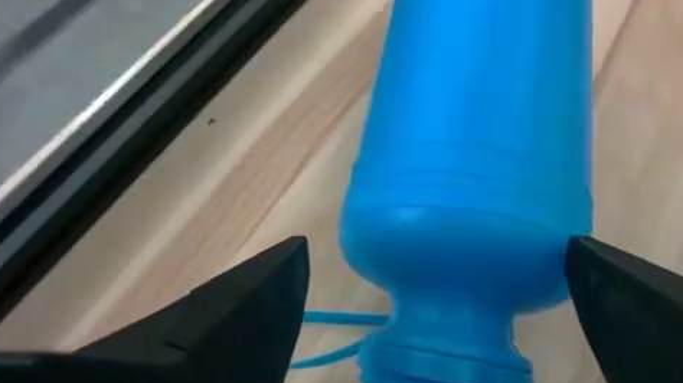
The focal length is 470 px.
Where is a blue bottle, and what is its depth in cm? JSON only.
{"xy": [467, 205], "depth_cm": 11.0}
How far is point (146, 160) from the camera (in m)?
0.182
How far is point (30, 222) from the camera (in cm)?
16.3
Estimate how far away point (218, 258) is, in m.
0.168
